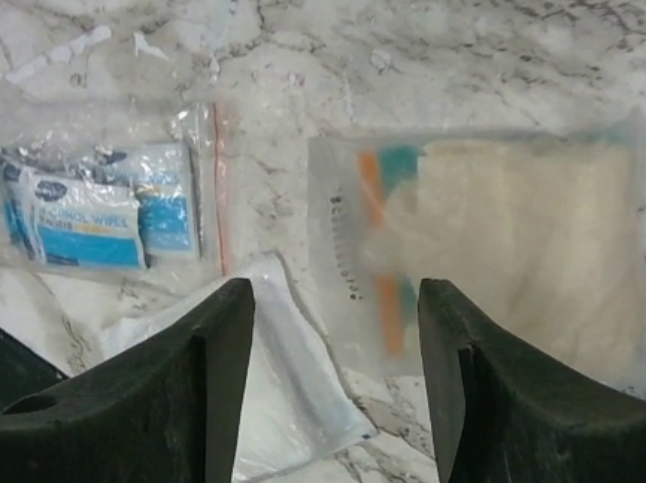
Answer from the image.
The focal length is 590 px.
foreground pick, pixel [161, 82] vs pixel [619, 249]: Pixel [619, 249]
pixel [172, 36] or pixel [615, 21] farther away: Pixel [172, 36]
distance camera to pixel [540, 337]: 7.3 inches
